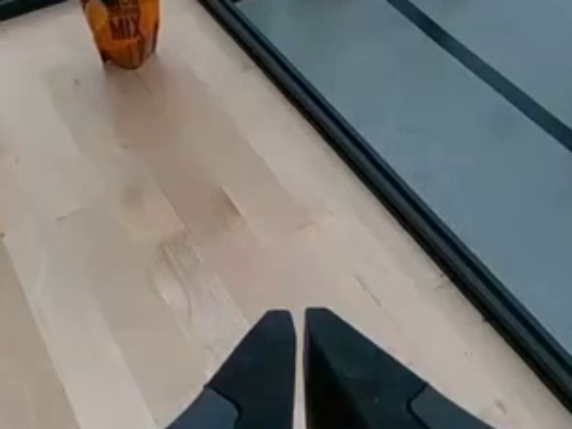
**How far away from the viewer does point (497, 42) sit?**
The camera is 2.09 m from point (497, 42).

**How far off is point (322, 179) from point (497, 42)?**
I get 1.76 m.

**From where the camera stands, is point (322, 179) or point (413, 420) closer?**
The nearer one is point (413, 420).

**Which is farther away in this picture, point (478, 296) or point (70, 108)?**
Point (70, 108) is the more distant one.

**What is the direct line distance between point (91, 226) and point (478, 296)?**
Looks like 0.32 m.

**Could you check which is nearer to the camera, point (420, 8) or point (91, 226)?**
Point (91, 226) is closer to the camera.

